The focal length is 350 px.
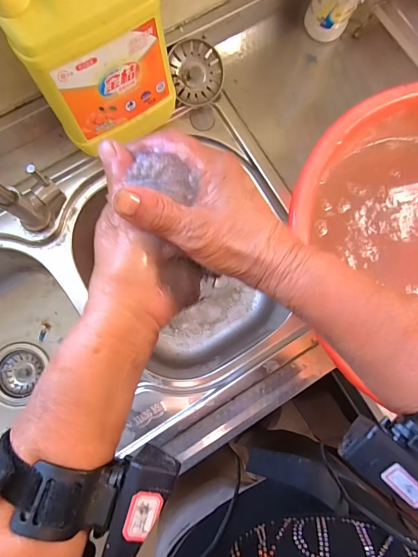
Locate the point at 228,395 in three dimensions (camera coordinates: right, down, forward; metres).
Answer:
(0.025, 0.153, 0.458)

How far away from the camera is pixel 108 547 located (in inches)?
8.14

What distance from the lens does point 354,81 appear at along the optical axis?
0.628 meters

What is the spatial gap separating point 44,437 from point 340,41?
2.288 ft

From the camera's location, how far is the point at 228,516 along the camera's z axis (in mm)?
385

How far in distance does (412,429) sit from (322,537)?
0.149 meters

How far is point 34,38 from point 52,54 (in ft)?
0.058

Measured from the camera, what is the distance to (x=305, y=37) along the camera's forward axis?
0.543m

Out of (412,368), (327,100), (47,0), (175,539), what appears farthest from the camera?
(327,100)

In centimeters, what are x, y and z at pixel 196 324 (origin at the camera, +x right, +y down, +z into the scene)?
(-2.2, 8.5, 64.5)

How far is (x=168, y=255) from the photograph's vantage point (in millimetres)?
213

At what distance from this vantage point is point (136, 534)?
208 millimetres

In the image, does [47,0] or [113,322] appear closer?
[113,322]

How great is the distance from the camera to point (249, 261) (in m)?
0.204

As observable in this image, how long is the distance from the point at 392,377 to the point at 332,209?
28.3 centimetres

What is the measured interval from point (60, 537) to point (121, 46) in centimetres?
40.5

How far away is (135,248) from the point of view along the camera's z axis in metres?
0.207

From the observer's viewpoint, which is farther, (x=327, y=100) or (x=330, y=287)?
(x=327, y=100)

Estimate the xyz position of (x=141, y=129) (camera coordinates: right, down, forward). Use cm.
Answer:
(-8.8, -19.6, 45.9)

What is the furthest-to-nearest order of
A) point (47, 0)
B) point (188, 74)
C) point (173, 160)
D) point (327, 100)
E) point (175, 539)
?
point (327, 100) > point (188, 74) > point (175, 539) > point (47, 0) > point (173, 160)

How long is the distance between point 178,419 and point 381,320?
1.085ft

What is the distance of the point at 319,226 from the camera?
1.401ft
